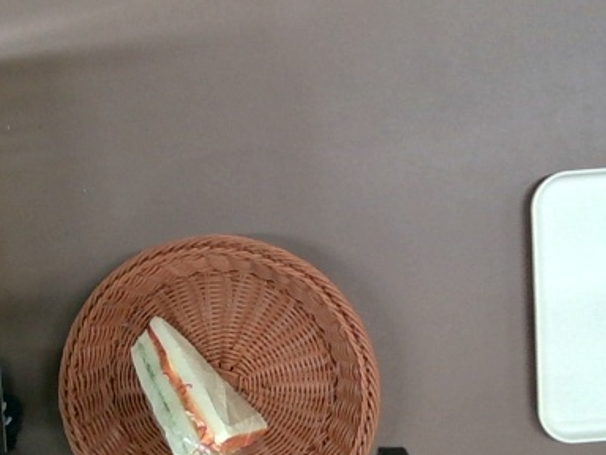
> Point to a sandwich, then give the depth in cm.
(191,398), 50.2 centimeters
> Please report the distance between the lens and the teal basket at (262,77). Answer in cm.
Not in the image
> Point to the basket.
(313,342)
